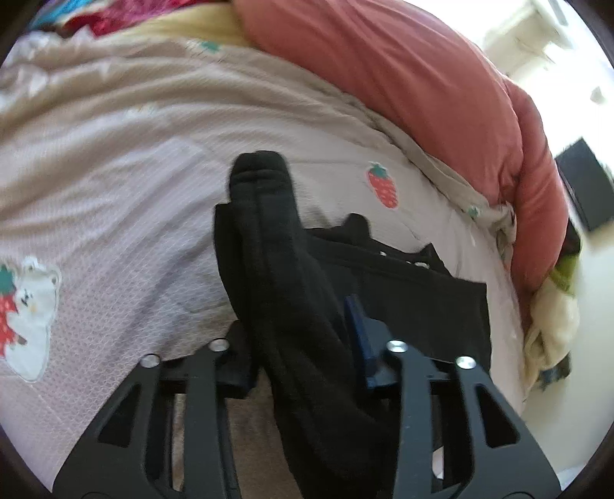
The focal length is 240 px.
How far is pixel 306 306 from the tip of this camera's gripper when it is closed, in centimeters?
4.8

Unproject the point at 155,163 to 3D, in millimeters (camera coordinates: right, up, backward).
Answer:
(-122, 66, -155)

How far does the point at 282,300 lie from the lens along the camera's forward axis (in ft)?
0.277

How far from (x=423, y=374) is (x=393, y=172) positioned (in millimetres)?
328

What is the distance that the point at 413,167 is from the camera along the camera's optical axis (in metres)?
0.376

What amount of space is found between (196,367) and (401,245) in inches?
10.28

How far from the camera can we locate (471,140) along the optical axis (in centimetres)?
32.9

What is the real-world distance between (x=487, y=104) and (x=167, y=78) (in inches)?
19.27

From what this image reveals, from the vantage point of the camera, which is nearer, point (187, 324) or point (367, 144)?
point (187, 324)

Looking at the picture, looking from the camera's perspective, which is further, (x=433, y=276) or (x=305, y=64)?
(x=305, y=64)

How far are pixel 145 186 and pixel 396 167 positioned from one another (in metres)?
0.344

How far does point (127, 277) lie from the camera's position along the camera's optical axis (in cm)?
11.7

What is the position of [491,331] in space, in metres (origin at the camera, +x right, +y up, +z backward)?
(0.355, -0.166, -0.328)

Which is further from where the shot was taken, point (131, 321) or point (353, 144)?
point (353, 144)

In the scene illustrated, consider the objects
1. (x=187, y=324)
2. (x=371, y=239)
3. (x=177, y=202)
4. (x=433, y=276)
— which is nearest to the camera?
(x=187, y=324)

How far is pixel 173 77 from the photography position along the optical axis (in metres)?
0.168

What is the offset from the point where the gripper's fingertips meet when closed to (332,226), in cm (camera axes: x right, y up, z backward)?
(2.4, 5.2, -9.3)

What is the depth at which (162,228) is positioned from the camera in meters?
0.141

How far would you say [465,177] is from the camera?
39.1cm

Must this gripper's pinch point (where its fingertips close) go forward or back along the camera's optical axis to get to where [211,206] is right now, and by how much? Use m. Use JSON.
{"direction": "forward", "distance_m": 0.038}

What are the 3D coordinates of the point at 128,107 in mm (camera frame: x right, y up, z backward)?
(-169, 130, -147)

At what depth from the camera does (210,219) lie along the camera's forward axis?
6.50 inches

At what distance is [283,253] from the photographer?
0.289 ft

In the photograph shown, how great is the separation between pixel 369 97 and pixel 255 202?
1.166 ft

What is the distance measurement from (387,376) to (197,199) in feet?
0.547

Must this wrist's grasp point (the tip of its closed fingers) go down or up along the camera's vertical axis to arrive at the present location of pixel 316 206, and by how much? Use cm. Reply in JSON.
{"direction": "up", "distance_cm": 7.1}

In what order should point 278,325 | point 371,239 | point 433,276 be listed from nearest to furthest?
point 278,325
point 371,239
point 433,276
